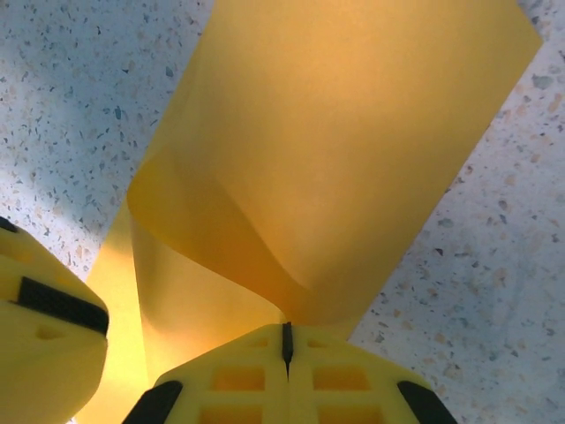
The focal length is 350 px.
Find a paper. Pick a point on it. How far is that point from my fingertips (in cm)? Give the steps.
Where the fingertips would meet: pixel (288, 344), depth ≈ 9.3 cm
Paper: pixel (322, 121), depth ≈ 10.5 cm
Forward = object depth - fingertip depth = 10.5 - 9.3 = 1.2 cm
Right of the fingertips ≈ 1.0 cm
Down from the fingertips ≈ -6.3 cm
Straight-line distance = √(forward² + right² + down²) = √(1.2² + 1.0² + (-6.3)²) = 6.5 cm
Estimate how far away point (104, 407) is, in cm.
13.8
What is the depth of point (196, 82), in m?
0.120
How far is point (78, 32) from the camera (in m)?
0.138
